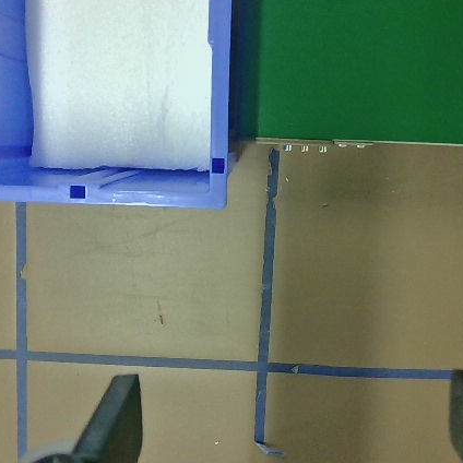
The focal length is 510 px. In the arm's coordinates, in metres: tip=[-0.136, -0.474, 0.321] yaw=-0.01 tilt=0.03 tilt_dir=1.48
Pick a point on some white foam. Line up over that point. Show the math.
White foam: pixel (121, 56)
Spot straight below the gripper: (267, 234)
Error right in the picture ≈ -0.122 m
Error up in the picture ≈ 0.164 m
Picture right, in the arm's axes = (cos(yaw), sin(yaw)) = (cos(-0.01), sin(-0.01)) = (1.000, -0.010)
Picture up, in the arm's axes = (-sin(yaw), cos(yaw)) = (0.010, 1.000)
Move = error right × picture right + error up × picture up = -0.122 × (1.000, -0.010) + 0.164 × (0.010, 1.000) = (-0.120, 0.165) m
Goal = tip + move = (-0.136, -0.474) + (-0.120, 0.165) = (-0.256, -0.309) m
Distance to move = √((-0.120)² + 0.165²) = 0.204 m
Already lined up (within 0.02 m)? 0.204 ≥ 0.02, so no
